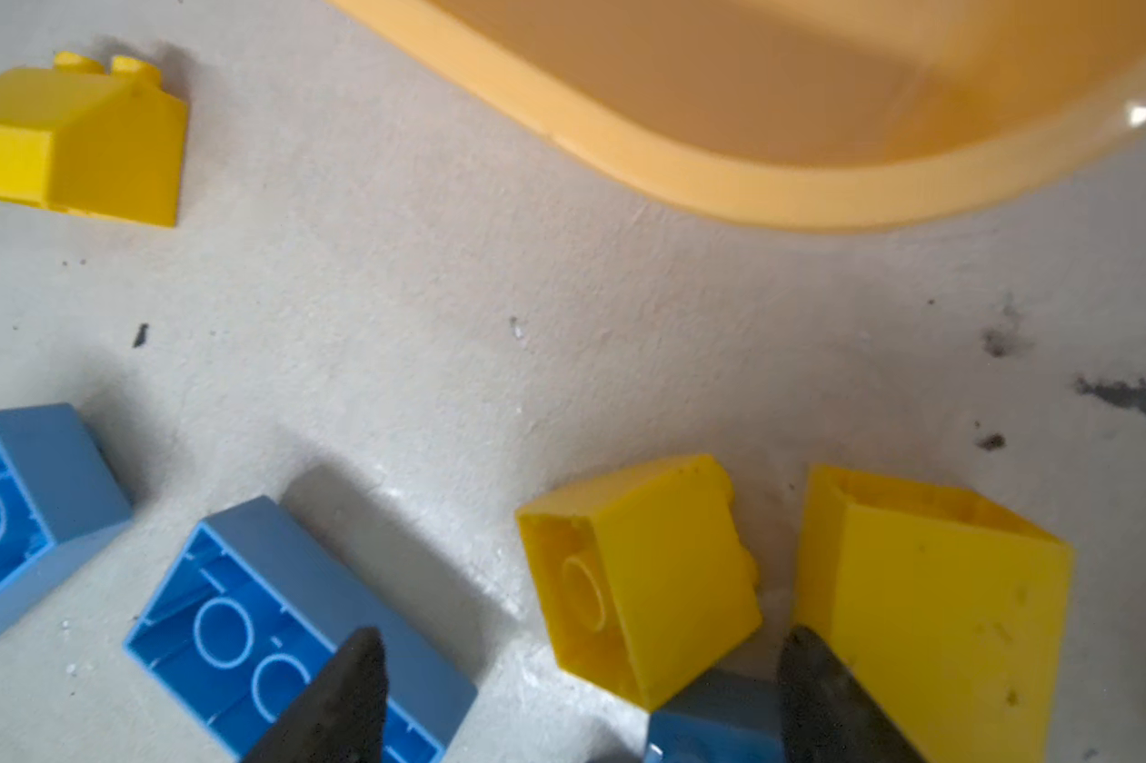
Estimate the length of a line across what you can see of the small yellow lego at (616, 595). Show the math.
True size ~ 4.2 cm
Edges: (543, 616), (751, 557)
Apparent size = sqrt((751 - 543)**2 + (616 - 557)**2) = 216 px
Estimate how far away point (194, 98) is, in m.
0.148
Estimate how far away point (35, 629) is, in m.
0.155
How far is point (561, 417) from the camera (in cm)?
13.3
